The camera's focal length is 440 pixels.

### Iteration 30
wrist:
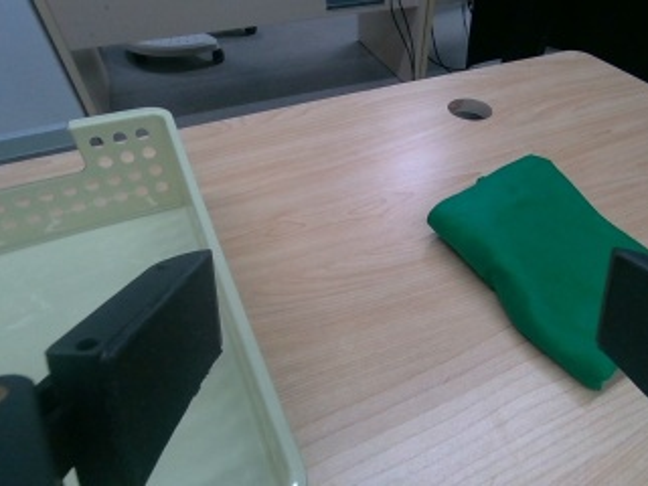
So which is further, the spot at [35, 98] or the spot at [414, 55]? spot at [414, 55]

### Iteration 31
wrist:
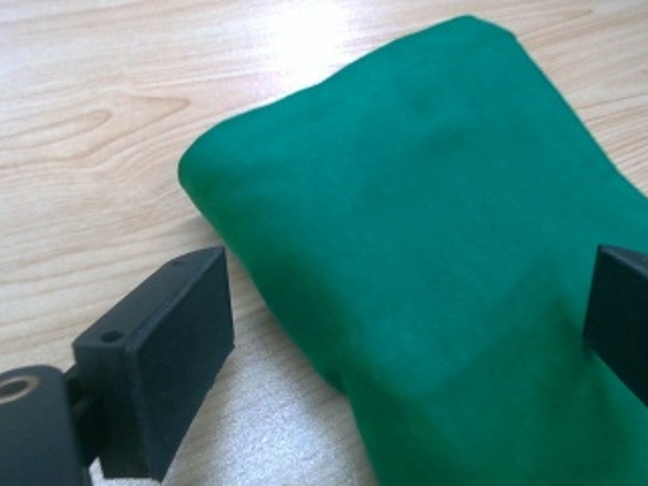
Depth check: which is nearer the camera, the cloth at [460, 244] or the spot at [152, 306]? spot at [152, 306]

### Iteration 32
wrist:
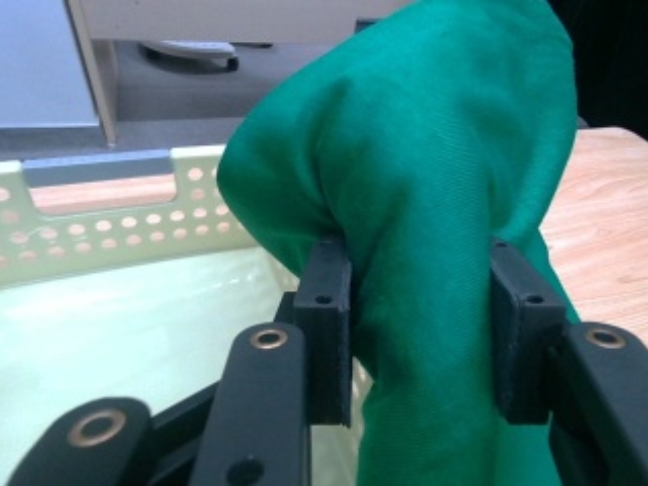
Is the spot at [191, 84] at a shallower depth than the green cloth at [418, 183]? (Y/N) N
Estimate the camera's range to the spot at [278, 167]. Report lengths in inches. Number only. 3.9
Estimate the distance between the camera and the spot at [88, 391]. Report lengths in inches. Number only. 9.9

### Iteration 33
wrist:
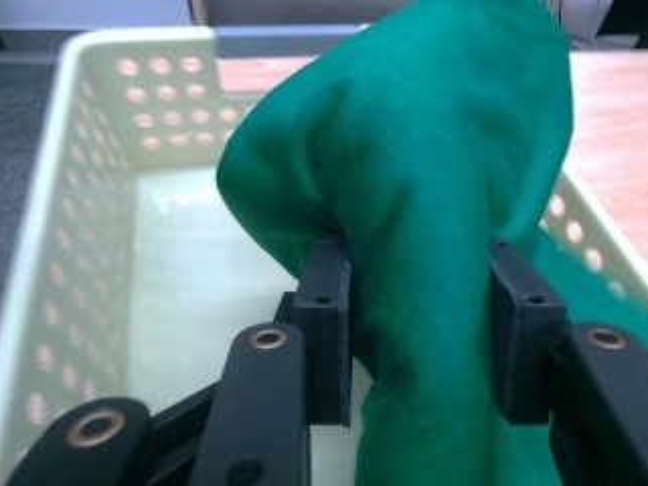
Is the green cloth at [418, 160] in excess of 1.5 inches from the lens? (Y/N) Y
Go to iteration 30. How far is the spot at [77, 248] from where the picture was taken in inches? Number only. 13.5

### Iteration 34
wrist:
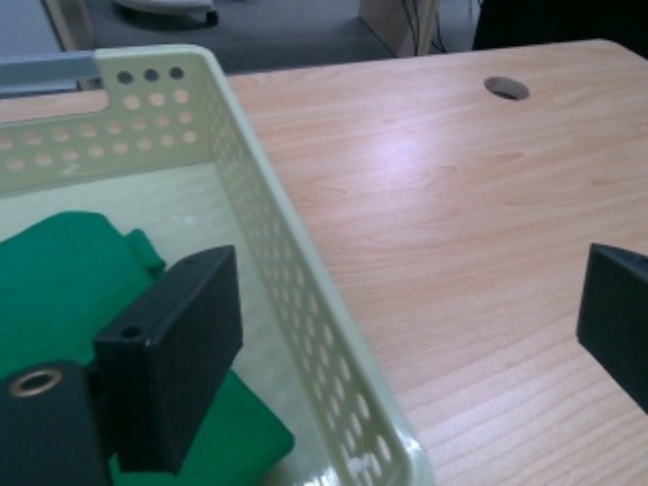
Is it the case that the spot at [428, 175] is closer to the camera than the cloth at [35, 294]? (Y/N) N
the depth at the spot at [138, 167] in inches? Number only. 12.6
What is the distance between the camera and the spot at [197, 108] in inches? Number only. 12.1
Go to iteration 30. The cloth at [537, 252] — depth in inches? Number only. 11.2
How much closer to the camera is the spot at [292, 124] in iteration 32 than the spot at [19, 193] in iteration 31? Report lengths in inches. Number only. 1.3

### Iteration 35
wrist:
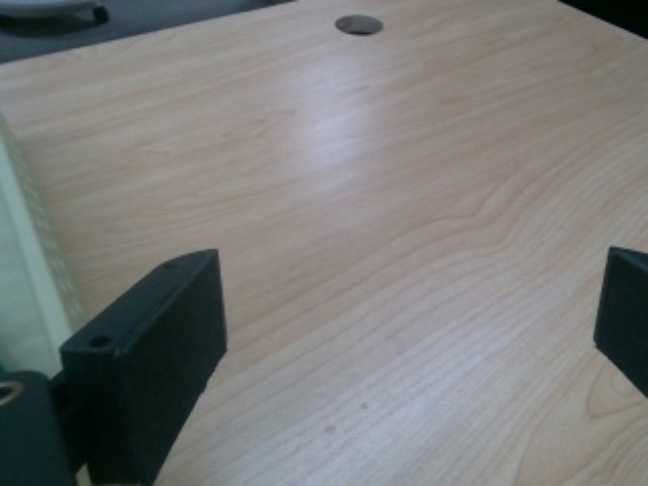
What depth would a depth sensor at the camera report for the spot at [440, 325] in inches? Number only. 8.6
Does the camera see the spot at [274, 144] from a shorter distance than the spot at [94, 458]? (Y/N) N
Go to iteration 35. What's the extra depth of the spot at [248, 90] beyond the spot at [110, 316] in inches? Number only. 11.5
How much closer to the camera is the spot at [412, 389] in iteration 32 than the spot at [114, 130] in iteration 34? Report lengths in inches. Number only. 8.8
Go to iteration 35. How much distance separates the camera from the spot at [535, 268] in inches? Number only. 9.5
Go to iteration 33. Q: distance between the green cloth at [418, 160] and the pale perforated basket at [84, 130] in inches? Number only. 6.8
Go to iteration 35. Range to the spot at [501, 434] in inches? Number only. 7.2
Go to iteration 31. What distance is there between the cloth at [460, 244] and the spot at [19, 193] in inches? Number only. 4.8
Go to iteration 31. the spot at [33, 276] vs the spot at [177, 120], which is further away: spot at [177, 120]
